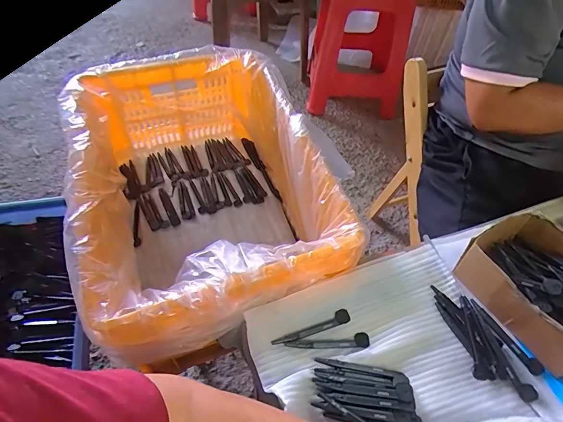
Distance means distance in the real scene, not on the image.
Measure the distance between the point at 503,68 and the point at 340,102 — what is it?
90.6cm

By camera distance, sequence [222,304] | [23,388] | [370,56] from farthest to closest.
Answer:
[370,56], [222,304], [23,388]

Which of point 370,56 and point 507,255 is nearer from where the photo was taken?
point 507,255

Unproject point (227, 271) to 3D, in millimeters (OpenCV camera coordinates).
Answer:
(-63, 70, 433)

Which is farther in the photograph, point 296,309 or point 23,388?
point 296,309

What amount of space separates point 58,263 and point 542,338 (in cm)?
71.5

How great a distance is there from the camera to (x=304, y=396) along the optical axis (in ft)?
1.25

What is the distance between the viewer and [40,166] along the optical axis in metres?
1.13

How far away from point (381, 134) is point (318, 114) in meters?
0.25

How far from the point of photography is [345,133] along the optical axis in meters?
1.41

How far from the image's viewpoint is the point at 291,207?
2.381ft

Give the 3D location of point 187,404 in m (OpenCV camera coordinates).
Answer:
(-0.068, 0.140, 0.270)

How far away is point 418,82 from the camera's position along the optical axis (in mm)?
770

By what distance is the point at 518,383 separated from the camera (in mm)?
402

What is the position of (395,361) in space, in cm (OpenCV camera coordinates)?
(12.7, 16.8, 41.5)

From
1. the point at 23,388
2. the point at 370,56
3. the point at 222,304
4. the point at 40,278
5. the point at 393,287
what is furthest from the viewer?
the point at 370,56

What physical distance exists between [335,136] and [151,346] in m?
1.11

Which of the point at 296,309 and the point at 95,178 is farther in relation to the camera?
the point at 95,178

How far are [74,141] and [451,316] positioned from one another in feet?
1.76

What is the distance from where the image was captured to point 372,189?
1.27m

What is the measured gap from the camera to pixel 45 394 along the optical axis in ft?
0.68

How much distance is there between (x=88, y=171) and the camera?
49.6cm

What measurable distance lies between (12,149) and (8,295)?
0.74 m
